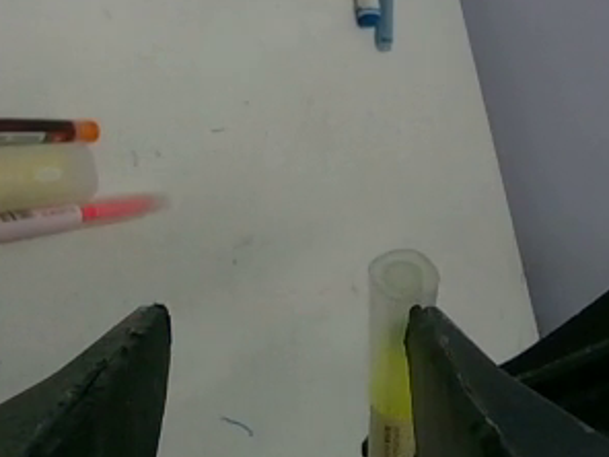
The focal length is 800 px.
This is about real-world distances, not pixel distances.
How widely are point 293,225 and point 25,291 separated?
18.0 cm

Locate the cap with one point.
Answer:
[398,297]

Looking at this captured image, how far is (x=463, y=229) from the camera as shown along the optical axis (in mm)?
650

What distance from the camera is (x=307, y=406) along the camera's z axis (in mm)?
435

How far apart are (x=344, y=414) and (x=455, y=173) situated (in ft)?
0.854

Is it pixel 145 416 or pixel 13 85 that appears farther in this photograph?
pixel 13 85

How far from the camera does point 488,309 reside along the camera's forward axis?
0.666 m

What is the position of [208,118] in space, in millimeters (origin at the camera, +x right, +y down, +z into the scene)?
(-48, -55, 403)

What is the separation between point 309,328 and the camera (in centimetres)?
44.7

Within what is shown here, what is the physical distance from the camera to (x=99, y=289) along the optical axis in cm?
33.0

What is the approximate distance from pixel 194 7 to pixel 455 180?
310mm

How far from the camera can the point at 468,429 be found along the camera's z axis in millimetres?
93

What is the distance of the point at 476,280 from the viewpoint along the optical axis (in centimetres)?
65.5

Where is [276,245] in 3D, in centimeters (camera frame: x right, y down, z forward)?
(-1.5, 0.9, 43.4)

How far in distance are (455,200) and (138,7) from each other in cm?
34.5

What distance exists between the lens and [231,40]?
428mm

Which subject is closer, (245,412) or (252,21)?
(245,412)

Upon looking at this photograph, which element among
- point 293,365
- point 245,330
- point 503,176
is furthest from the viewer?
point 503,176
